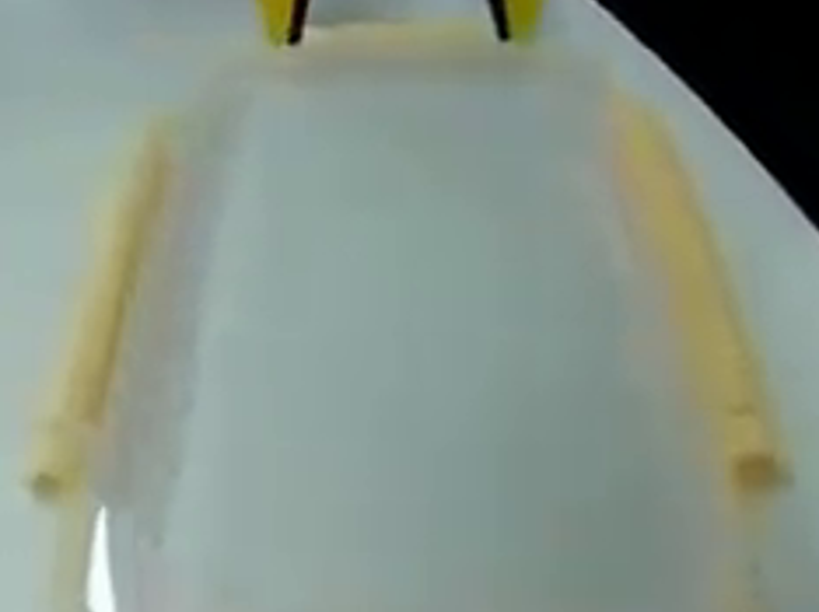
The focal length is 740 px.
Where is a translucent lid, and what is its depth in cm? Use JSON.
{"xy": [400, 459], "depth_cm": 15.0}
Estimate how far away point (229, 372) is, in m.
0.163
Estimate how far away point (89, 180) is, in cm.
20.6
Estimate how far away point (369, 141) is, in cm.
21.0
